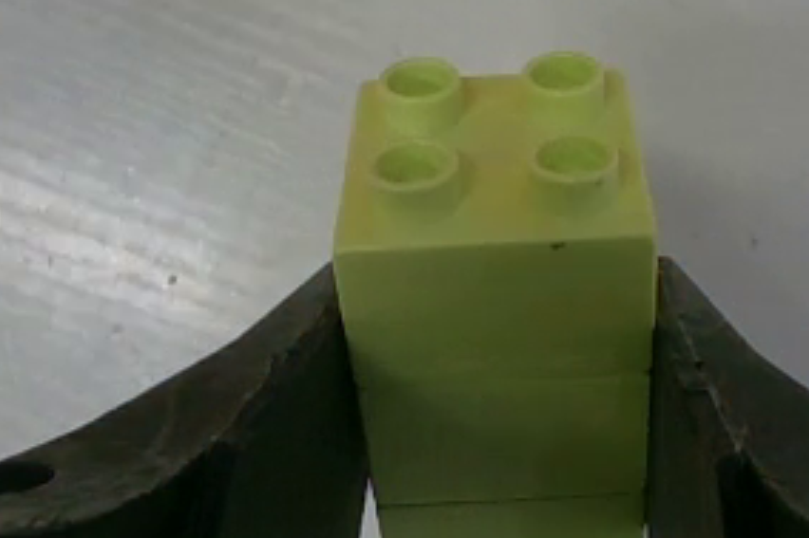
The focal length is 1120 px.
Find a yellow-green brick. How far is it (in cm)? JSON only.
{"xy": [494, 234], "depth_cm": 11.4}
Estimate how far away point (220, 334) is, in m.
0.202
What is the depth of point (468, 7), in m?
0.199
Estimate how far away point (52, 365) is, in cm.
20.2
